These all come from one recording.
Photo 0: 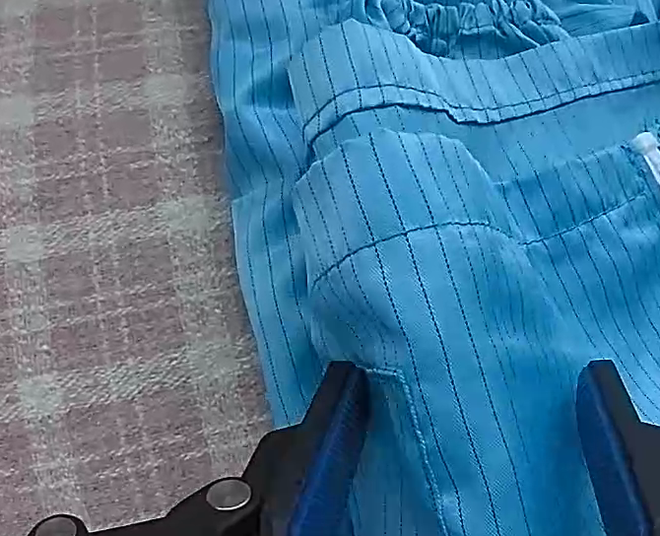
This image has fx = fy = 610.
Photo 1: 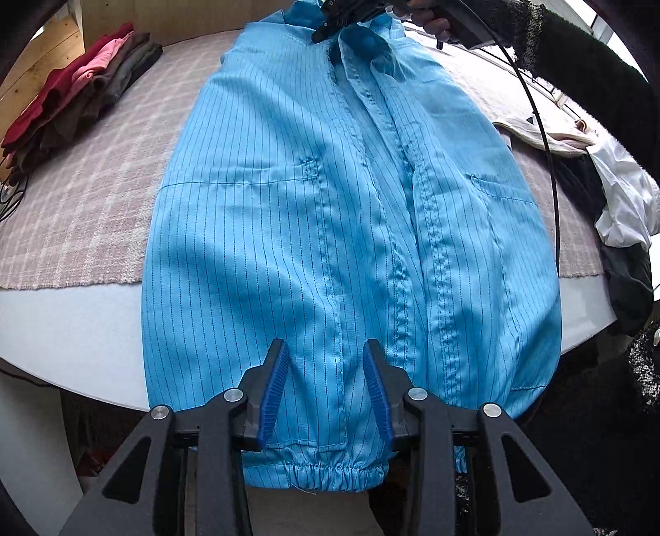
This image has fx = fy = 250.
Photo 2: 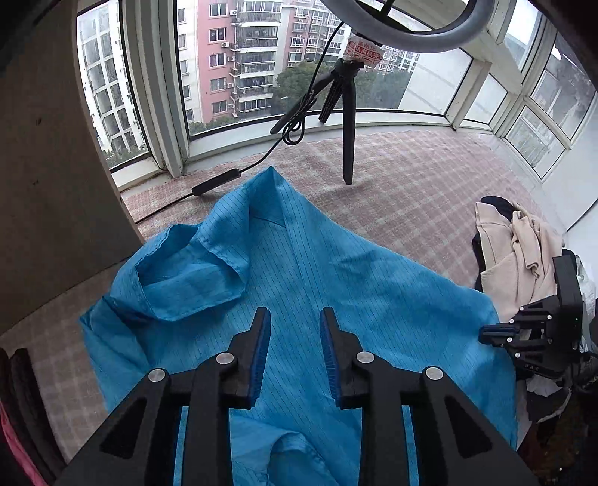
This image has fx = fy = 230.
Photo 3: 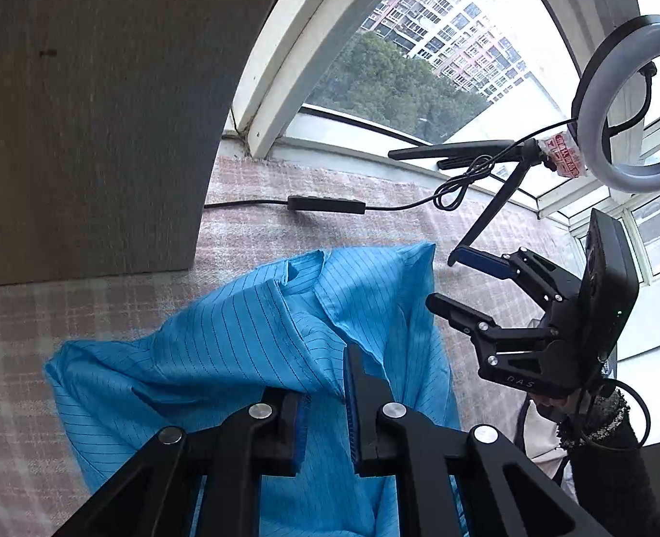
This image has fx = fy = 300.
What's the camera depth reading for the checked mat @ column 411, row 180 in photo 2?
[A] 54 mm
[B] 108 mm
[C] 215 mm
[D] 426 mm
[D] 426 mm
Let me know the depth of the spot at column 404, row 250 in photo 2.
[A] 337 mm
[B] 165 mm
[A] 337 mm
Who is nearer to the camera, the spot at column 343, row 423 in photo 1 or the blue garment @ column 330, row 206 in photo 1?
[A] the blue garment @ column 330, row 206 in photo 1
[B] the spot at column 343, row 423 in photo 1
[B] the spot at column 343, row 423 in photo 1
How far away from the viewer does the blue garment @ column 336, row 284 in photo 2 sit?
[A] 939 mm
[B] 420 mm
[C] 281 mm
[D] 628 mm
[C] 281 mm
